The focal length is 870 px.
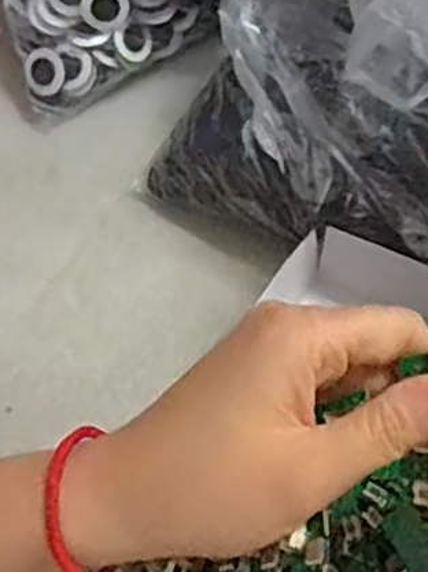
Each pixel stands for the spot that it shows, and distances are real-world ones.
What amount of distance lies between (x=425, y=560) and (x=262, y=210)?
0.597 feet

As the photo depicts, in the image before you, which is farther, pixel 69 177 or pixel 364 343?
pixel 69 177

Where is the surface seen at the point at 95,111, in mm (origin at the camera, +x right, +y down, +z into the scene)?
(-71, -105, 521)

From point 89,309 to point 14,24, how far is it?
7.26 inches

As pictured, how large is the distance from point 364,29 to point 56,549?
25.5cm

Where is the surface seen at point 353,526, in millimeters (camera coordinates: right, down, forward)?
(56, 96, 354)

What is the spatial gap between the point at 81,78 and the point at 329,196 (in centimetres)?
16.8

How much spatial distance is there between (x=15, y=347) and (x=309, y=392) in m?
0.204

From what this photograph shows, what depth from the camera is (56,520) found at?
28.9 cm

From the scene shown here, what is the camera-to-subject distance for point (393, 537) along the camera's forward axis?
1.157 ft

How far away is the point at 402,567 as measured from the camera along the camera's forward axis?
1.135 ft

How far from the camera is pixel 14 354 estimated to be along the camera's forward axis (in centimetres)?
44.1

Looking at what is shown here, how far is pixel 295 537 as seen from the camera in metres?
0.286

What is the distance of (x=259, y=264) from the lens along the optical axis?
44.1 cm

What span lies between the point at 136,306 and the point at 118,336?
20mm

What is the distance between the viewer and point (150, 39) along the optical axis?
19.95 inches

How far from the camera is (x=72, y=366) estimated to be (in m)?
0.435

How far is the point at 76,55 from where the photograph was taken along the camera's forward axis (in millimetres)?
496

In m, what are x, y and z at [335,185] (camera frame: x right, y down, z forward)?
(0.062, -0.051, 0.435)
